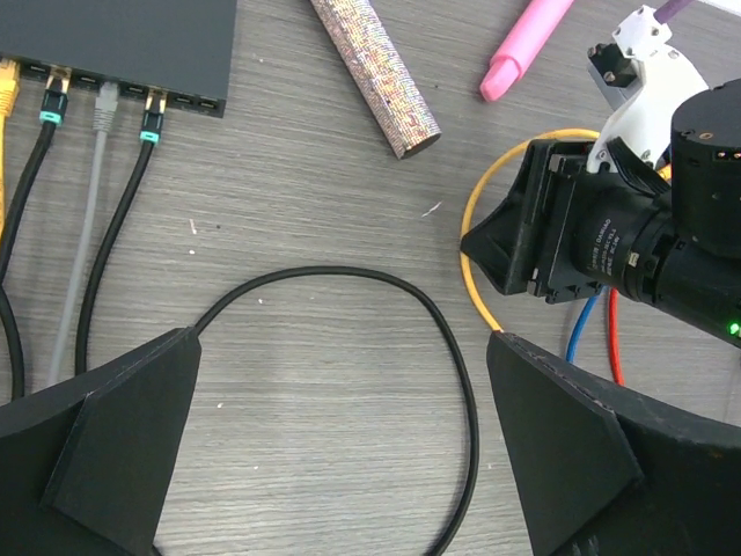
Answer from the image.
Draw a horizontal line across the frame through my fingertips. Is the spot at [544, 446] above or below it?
below

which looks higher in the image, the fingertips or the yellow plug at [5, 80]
the yellow plug at [5, 80]

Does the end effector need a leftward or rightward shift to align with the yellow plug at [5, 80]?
left

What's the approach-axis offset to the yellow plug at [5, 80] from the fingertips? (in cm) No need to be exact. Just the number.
20

